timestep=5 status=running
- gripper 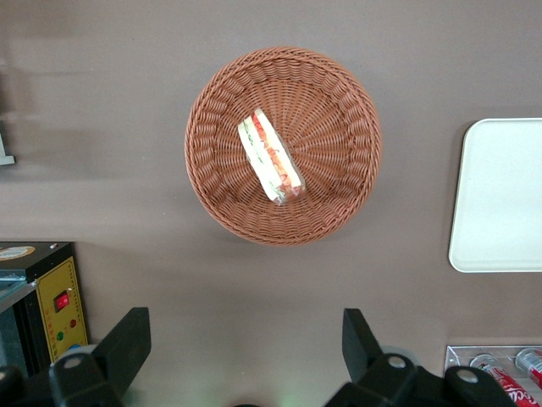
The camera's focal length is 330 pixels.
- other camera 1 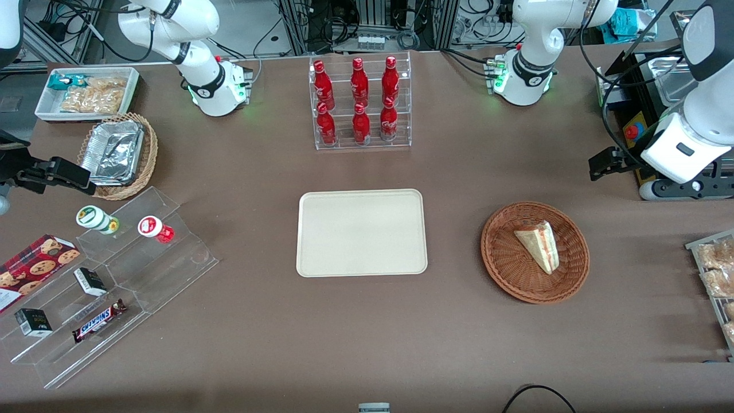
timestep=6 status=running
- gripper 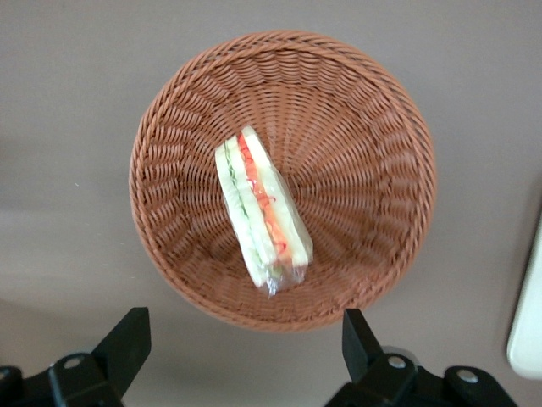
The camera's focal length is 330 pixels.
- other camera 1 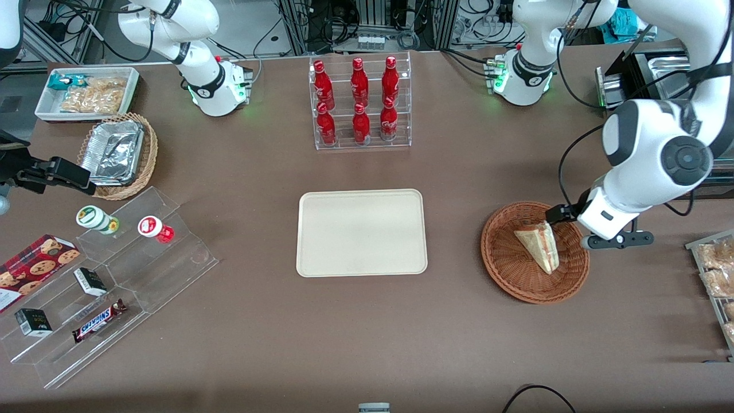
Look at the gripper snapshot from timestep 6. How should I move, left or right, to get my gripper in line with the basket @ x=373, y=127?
right
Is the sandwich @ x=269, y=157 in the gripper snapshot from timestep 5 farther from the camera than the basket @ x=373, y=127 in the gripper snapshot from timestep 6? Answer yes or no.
yes
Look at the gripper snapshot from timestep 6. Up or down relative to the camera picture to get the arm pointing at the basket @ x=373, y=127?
up
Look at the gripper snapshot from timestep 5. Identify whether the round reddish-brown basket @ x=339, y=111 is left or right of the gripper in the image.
right
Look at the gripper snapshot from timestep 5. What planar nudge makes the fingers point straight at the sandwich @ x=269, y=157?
right 0.9 centimetres, up 7.3 centimetres
